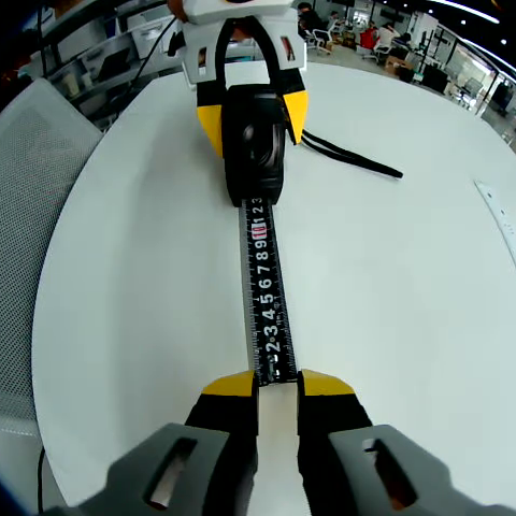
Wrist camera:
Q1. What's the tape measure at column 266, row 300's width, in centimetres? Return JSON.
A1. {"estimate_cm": 2.4}

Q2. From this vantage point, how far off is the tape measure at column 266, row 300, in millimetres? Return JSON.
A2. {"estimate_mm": 139}

